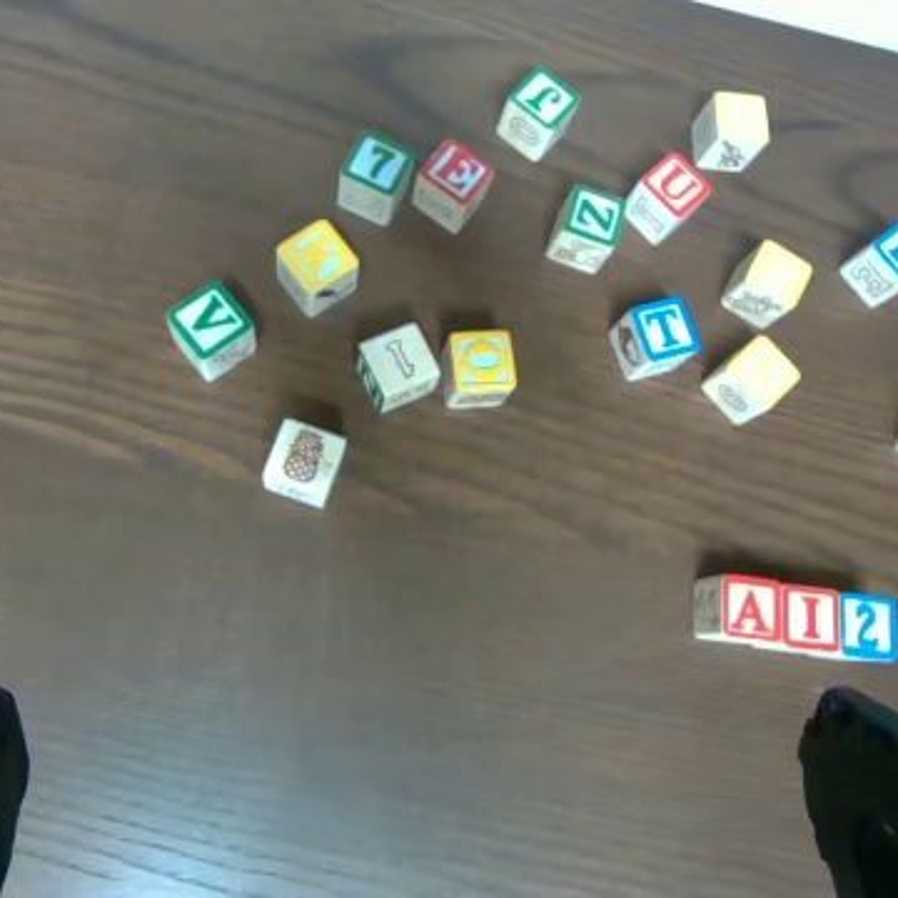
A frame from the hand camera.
How far are the gripper fingertips from the red-edged block at (x=809, y=599)? No need to be exact.

0.35 m.

How far are you from the wooden block at (x=210, y=328)? Measure from the fingertips. No need to be exact.

0.31 m.

